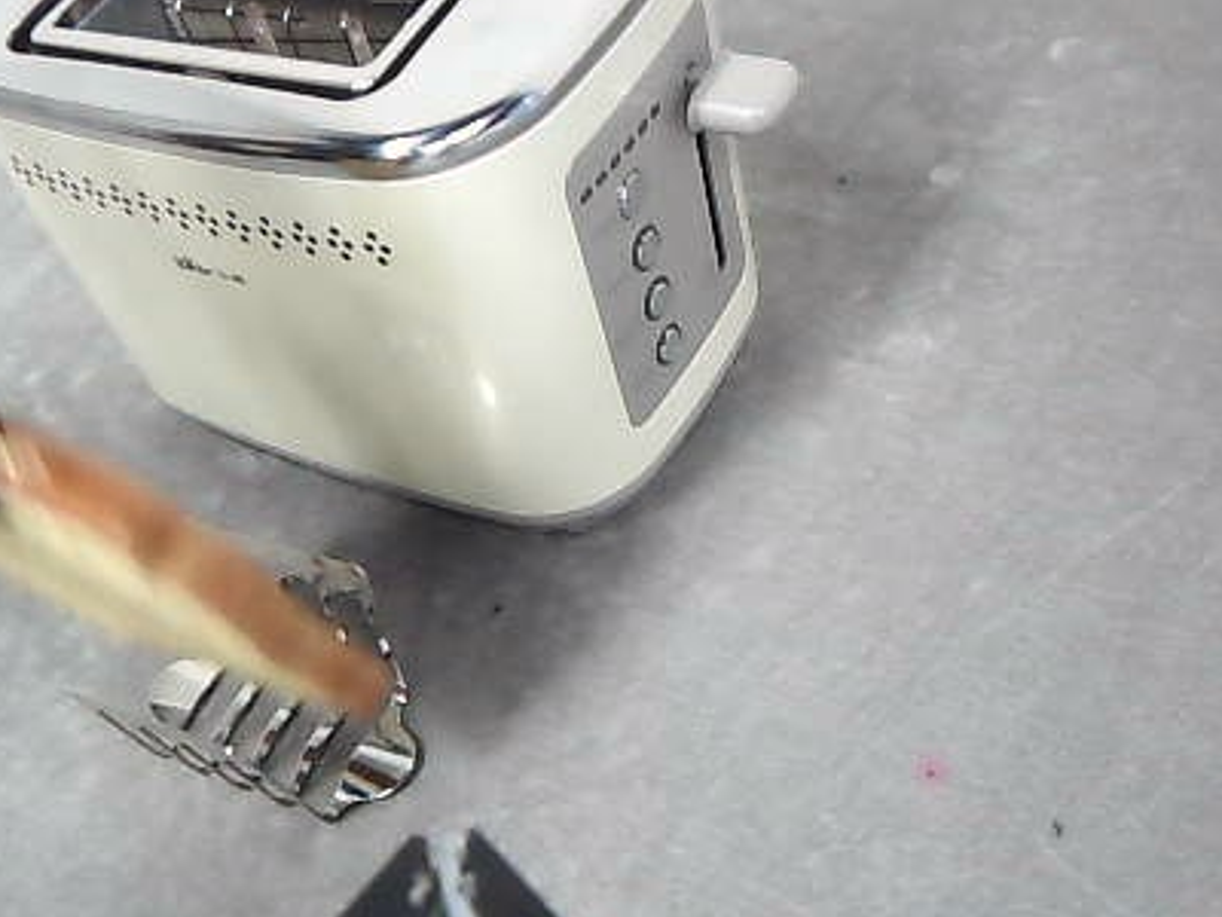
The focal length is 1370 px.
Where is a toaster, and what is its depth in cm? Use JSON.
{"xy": [377, 157], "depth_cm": 36.7}
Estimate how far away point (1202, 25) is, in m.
0.552
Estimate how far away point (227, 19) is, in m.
0.454
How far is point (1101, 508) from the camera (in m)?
0.442
